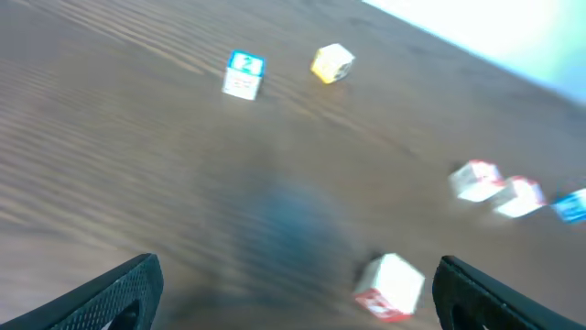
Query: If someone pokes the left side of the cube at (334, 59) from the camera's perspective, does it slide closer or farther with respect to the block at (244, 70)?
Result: Farther.
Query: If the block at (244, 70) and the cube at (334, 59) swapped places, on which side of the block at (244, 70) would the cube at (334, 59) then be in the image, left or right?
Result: Left.
